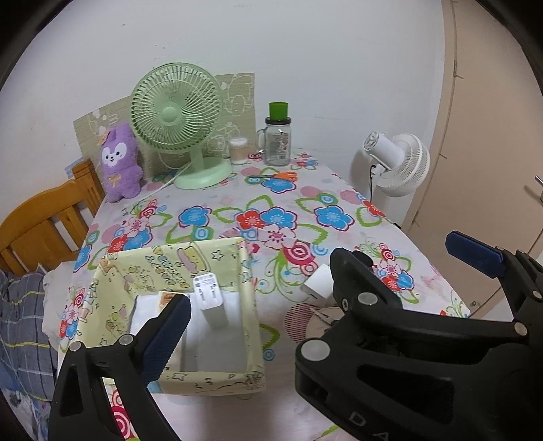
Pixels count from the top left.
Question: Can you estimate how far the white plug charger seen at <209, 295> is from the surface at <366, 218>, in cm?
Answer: Roughly 34.9 cm in a straight line.

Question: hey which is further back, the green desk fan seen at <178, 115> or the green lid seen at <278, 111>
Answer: The green lid, it's more distant.

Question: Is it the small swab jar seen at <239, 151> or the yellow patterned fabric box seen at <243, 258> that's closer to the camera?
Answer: Closer: the yellow patterned fabric box

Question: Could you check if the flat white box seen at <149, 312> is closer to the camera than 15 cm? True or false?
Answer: false

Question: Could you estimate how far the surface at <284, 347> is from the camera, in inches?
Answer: Its depth is about 9.1 in.

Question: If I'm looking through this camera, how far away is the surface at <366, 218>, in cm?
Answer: About 41.2 cm from the camera.

